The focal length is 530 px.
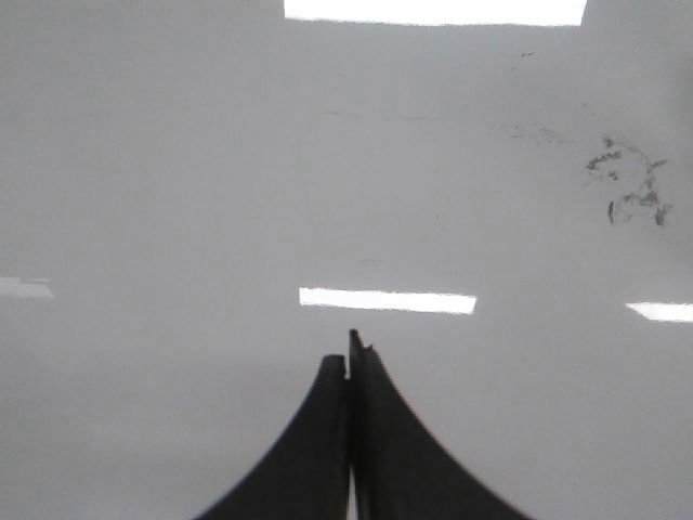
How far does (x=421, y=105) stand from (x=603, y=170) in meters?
0.126

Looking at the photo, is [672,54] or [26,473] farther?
[672,54]

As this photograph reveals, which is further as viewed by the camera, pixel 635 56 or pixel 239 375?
pixel 635 56

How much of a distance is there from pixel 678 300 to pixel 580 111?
0.136 m

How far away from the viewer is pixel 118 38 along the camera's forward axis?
365 mm

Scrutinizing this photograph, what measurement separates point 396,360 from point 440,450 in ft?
0.851

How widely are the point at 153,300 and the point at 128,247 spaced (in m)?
0.038

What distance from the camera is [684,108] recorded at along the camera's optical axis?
0.359 meters

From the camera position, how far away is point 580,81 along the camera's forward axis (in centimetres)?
36.1

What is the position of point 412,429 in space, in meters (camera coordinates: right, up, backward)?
(0.010, -0.028, -0.082)

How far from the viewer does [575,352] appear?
33.3 cm

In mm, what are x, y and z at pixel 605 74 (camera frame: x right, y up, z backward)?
(177, 117, -362)

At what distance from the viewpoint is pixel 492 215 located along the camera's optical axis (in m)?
0.348

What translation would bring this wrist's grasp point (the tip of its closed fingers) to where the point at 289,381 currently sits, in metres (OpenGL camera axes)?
(-0.036, -0.051, -0.214)

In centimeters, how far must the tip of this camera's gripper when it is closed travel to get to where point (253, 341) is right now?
22.7

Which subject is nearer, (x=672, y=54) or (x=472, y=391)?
(x=472, y=391)

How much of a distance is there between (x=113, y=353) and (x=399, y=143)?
0.226m

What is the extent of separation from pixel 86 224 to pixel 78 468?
149 mm

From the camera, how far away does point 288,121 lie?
357 millimetres

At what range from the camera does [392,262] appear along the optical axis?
1.124ft

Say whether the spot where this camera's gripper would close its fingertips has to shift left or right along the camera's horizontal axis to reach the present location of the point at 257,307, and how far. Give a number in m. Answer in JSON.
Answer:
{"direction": "left", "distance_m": 0.058}

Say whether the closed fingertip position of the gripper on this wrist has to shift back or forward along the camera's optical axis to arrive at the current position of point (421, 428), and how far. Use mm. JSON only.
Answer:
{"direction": "back", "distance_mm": 33}

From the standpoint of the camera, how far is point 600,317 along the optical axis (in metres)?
0.336

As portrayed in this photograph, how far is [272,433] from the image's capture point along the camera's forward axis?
1.067 ft

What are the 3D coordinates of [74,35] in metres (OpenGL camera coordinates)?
(-0.183, 0.144, -0.366)
